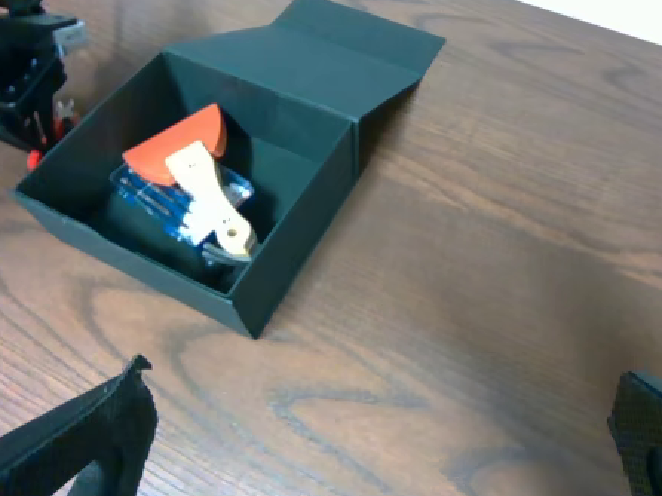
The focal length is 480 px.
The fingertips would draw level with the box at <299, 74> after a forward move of 40.8 centimeters.
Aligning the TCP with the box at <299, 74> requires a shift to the left.
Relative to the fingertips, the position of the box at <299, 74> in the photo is higher.
